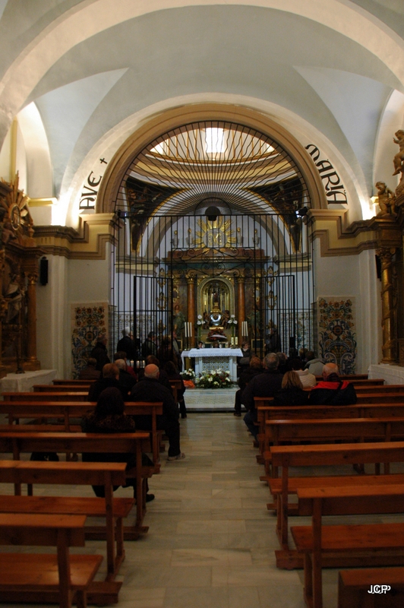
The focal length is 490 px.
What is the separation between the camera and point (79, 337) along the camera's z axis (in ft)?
35.1

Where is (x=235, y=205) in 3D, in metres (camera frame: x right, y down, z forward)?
(1.15, -3.34, 16.48)

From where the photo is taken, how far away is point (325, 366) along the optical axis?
17.4 ft

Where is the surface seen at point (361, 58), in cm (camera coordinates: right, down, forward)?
(263, -404, 801)

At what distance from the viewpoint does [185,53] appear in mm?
9430

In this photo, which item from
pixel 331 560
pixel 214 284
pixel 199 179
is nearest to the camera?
pixel 331 560

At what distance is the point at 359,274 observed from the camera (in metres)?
10.6

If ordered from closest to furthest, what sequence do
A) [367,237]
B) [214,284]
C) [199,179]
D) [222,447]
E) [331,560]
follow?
[331,560]
[222,447]
[367,237]
[199,179]
[214,284]

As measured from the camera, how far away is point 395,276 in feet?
30.0

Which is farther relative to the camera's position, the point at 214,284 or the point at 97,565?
the point at 214,284

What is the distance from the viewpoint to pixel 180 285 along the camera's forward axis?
18.1m

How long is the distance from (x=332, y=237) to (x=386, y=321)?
8.62ft

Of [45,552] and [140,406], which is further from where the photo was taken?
[140,406]

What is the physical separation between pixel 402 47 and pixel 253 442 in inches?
225

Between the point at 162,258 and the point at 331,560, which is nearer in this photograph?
the point at 331,560

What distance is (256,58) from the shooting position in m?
9.55

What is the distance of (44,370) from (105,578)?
280 inches

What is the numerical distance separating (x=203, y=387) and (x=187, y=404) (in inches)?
103

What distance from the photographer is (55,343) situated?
10.1 meters

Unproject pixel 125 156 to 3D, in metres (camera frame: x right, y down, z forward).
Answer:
(-1.82, -3.53, 11.59)

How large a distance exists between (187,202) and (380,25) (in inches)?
406

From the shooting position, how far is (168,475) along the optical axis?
16.9ft

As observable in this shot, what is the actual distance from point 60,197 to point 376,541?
31.9ft
